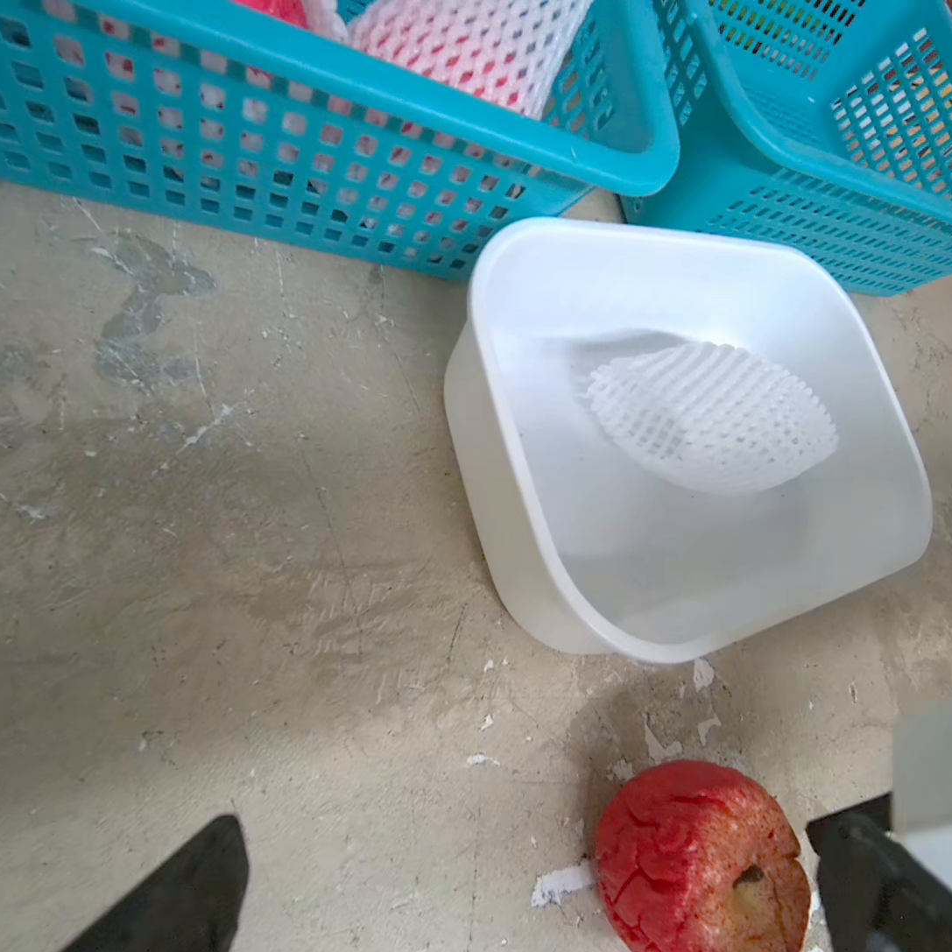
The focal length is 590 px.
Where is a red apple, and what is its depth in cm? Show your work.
Location: (697, 848)
Edge pixels: (606, 905), (798, 859)
Apparent size = √((798 - 606)² + (905 - 859)²) = 197 px
Real size ≈ 6.6 cm
Depth = focal length · real size / apparent size = 590 · 6.6 / 197 = 19.8 cm
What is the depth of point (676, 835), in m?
0.189
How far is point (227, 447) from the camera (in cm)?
20.9
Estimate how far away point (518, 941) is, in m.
0.208
